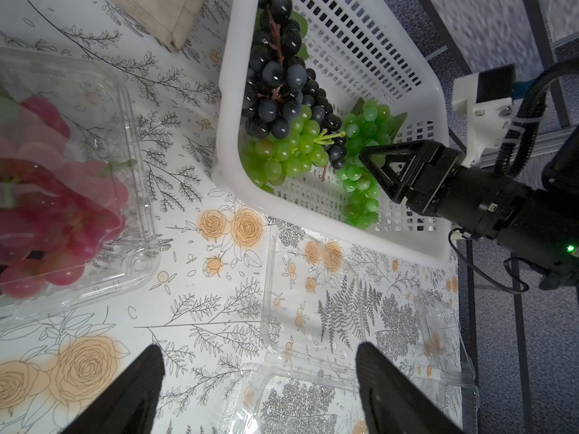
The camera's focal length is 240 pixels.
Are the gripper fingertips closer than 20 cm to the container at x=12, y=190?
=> Yes.
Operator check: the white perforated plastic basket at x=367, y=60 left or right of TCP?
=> The answer is right.
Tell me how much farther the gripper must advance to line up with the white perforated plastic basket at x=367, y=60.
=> Roughly 315 mm ahead of the tips.
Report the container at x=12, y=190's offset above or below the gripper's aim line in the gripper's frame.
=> For the arm to point straight at the container at x=12, y=190, its up/down shift in gripper coordinates is 47 mm up.
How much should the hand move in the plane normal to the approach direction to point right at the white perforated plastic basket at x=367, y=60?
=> It's 148 mm to the right and 113 mm up.
